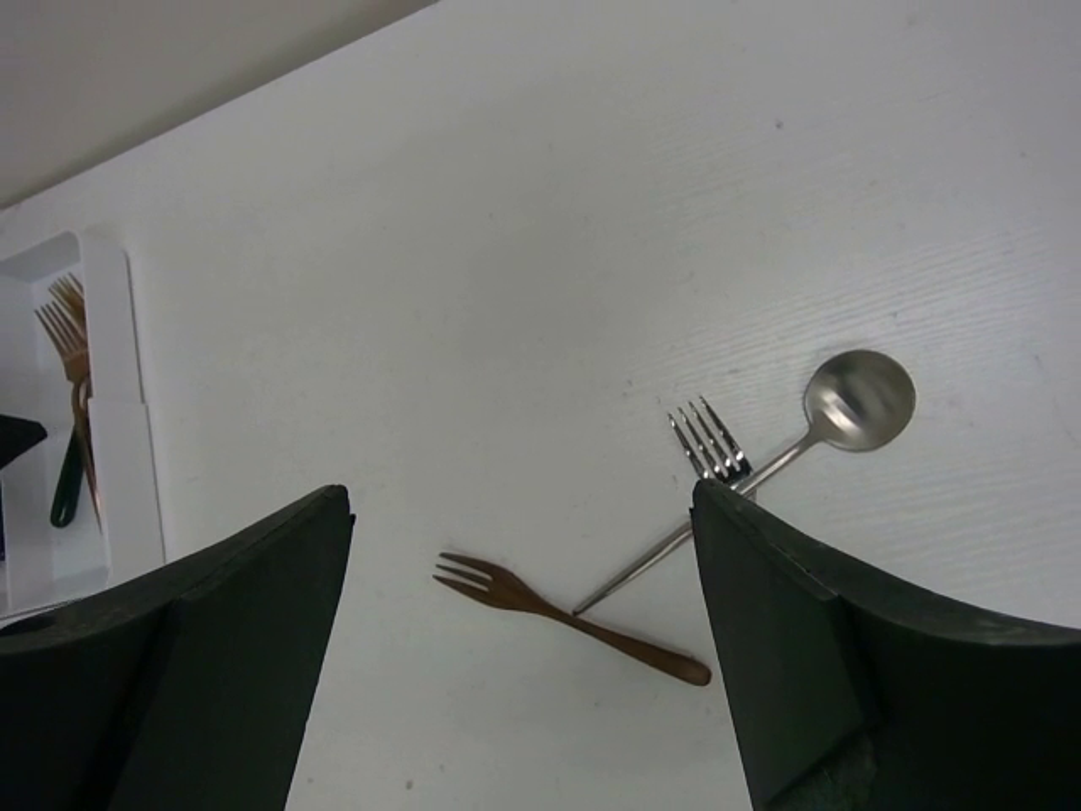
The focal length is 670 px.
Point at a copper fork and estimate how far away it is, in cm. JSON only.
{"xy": [482, 582], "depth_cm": 39.1}
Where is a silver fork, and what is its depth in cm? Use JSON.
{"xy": [715, 457], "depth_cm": 35.8}
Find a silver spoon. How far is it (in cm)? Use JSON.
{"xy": [862, 392], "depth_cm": 32.0}
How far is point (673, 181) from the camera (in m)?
0.38
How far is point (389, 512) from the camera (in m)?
0.41
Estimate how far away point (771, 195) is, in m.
0.36
